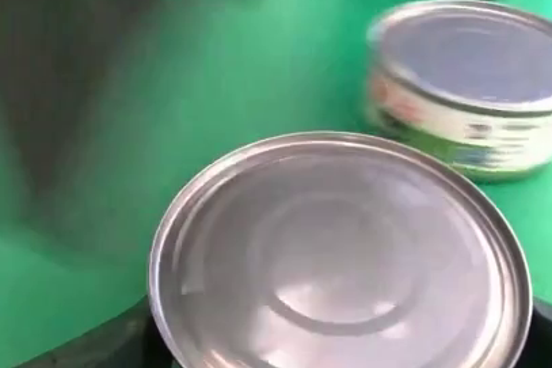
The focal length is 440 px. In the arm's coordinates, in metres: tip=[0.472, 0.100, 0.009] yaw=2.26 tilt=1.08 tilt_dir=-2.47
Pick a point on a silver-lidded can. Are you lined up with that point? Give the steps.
Silver-lidded can: pixel (341, 284)
Going straight down, the gripper lands at: (336, 311)
Offset right in the picture: about -0.001 m
Offset up in the picture: about -0.002 m
Picture right, in the arm's axes = (cos(yaw), sin(yaw)) = (cos(2.26), sin(2.26)) = (-0.636, 0.772)
Picture up, in the arm's axes = (-sin(yaw), cos(yaw)) = (-0.772, -0.636)
Move = offset right * picture right + offset up * picture up = -0.001 * (-0.636, 0.772) + (-0.002) * (-0.772, -0.636) = (0.002, 0.001) m
Target = tip + move = (0.472, 0.100) + (0.002, 0.001) = (0.474, 0.101) m
Length of the move = sqrt(0.002^2 + 0.001^2) = 0.002 m
Lined up (within 0.02 m)? 0.002 < 0.02, so yes
